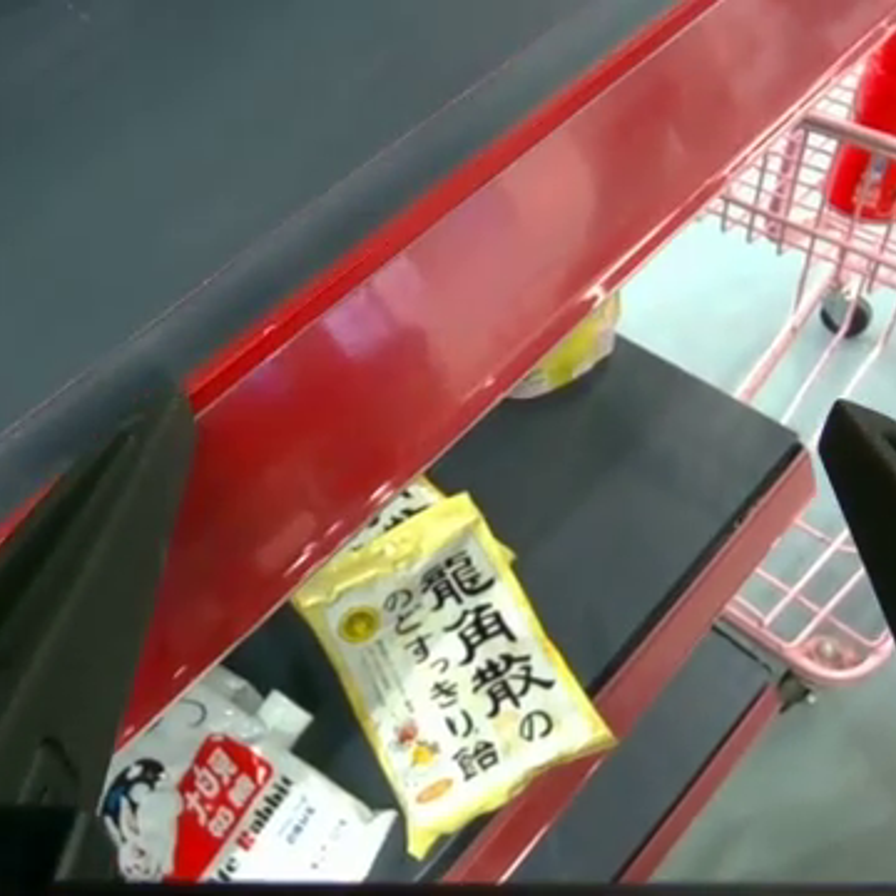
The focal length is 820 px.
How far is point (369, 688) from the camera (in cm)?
50.3
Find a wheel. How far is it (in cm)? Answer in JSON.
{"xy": [832, 312], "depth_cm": 120.5}
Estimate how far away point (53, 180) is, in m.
0.159
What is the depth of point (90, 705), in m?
0.087
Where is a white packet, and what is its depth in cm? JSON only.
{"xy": [222, 812], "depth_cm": 45.9}
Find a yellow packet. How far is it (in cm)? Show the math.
Pixel: (471, 705)
Edge pixels: (359, 719), (535, 616)
Apparent span = √((535 - 359)² + (719 - 616)²) = 204 px
True span ≈ 12.5 cm
Depth = focal length · true span / apparent span = 820 · 12.5 / 204 = 50.2 cm
